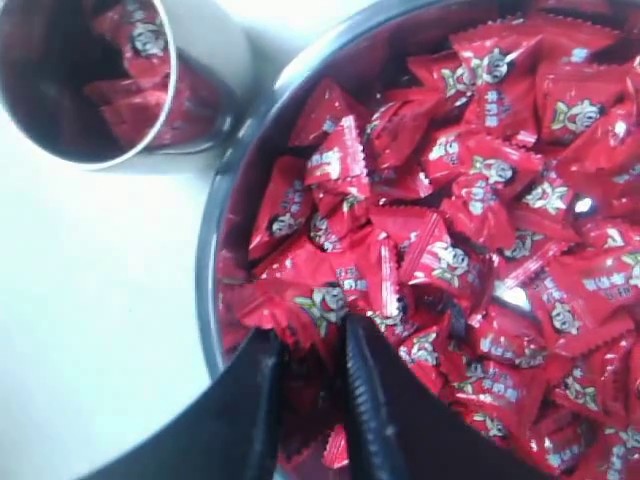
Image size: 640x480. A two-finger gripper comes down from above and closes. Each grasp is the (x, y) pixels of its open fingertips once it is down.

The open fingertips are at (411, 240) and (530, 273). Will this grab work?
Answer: No

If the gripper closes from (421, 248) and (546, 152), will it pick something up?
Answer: No

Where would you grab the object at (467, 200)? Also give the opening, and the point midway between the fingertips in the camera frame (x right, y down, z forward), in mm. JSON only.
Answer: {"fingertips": [[414, 203], [550, 197]], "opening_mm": 45, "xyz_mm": [57, -6, 175]}

